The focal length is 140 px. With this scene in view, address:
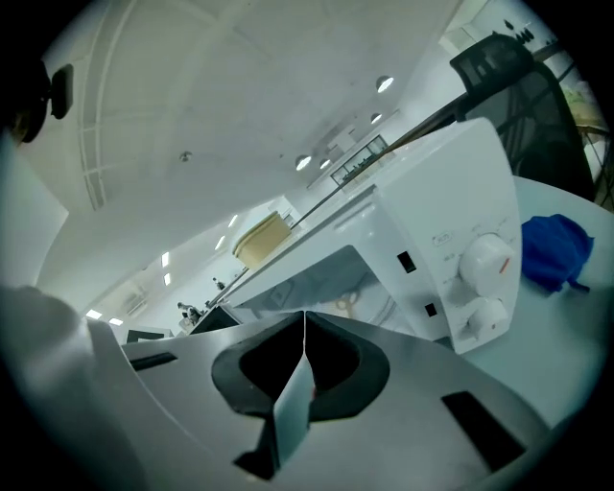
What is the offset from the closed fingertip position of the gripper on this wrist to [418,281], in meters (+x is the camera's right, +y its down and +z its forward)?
(0.115, -0.015, 0.011)

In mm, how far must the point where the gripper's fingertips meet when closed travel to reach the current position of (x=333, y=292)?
322

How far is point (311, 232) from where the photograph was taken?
0.130 m

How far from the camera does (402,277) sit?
4.81 inches

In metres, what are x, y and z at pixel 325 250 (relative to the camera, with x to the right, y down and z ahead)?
(0.017, 0.008, 0.135)

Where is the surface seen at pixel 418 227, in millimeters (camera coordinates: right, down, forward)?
(76, -10, 85)

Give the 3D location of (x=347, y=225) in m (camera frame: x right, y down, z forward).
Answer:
(0.034, -0.014, 0.117)

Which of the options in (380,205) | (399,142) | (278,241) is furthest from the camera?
(399,142)

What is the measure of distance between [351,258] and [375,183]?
35.9 cm

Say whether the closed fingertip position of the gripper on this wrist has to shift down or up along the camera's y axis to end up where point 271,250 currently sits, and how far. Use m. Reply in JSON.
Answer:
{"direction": "up", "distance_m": 0.037}

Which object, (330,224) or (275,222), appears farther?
(275,222)

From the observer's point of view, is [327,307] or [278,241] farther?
[327,307]

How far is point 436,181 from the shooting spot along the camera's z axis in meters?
0.065

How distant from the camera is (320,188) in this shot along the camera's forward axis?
622.1 cm

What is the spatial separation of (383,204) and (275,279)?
0.144 meters

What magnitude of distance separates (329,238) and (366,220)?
0.036 metres

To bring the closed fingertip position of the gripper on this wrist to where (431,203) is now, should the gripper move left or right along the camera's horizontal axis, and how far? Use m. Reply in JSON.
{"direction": "right", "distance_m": 0.084}

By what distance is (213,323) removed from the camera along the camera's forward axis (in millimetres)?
238

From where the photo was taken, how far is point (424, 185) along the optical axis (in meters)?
0.070

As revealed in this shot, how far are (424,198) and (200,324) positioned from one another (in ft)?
1.208

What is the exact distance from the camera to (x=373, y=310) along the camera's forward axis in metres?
0.259

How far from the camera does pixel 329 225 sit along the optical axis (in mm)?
122

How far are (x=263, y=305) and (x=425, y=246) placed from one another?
363 mm

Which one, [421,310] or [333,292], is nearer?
[421,310]

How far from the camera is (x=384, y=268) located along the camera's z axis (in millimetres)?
125

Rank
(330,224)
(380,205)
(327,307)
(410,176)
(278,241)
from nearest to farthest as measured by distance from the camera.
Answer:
1. (410,176)
2. (380,205)
3. (330,224)
4. (278,241)
5. (327,307)
